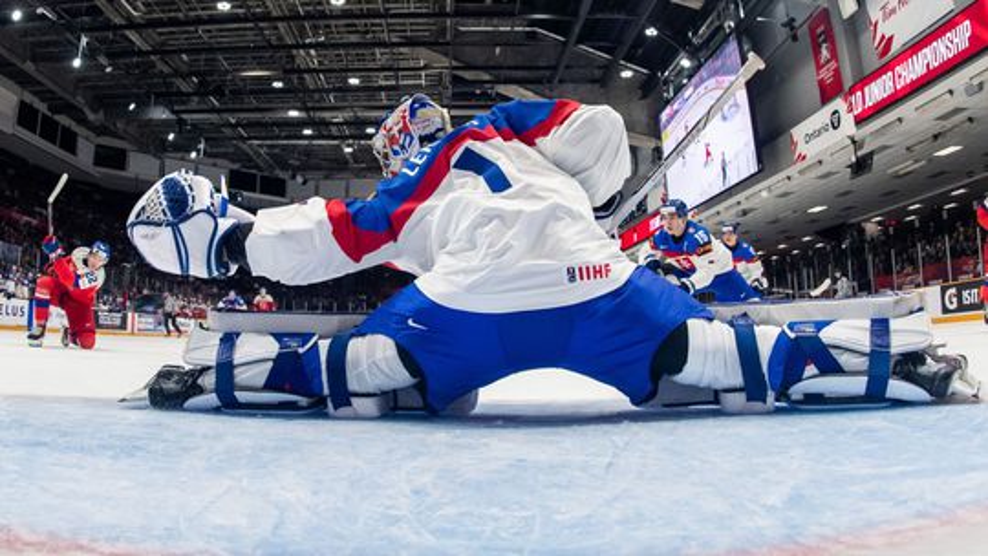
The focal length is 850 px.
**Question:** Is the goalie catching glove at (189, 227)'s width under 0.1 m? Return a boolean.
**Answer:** False

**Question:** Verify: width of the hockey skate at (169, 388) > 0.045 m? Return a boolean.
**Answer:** True

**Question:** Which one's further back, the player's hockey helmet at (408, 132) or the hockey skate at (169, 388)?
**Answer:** Of the player's hockey helmet at (408, 132) and the hockey skate at (169, 388), the camera is farther from the player's hockey helmet.

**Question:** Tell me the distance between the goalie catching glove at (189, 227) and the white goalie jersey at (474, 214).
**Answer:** The vector from the goalie catching glove at (189, 227) to the white goalie jersey at (474, 214) has a length of 0.7 m.

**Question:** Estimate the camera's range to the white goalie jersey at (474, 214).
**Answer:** The depth of the white goalie jersey at (474, 214) is 2.2 m.

